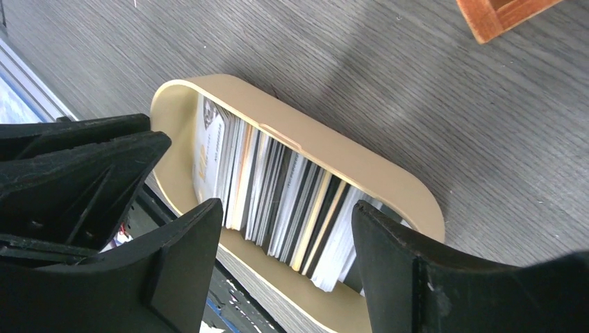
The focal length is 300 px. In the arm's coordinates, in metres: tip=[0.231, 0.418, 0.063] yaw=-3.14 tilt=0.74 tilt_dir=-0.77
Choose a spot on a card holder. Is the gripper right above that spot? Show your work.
Card holder: pixel (334, 309)
Going straight down, the gripper lands at: (304, 192)
Error right in the picture ≈ 0.023 m
Error up in the picture ≈ -0.073 m
Picture right, in the arm's axes = (cos(yaw), sin(yaw)) = (cos(-3.14), sin(-3.14)) = (-1.000, -0.002)
Picture up, in the arm's axes = (-sin(yaw), cos(yaw)) = (0.002, -1.000)
Move = error right × picture right + error up × picture up = 0.023 × (-1.000, -0.002) + (-0.073) × (0.002, -1.000) = (-0.023, 0.073) m
Goal = tip + move = (0.231, 0.418) + (-0.023, 0.073) = (0.208, 0.491) m
Distance to move = √((-0.023)² + 0.073²) = 0.077 m
Lined up (within 0.02 m)? 0.077 ≥ 0.02, so no
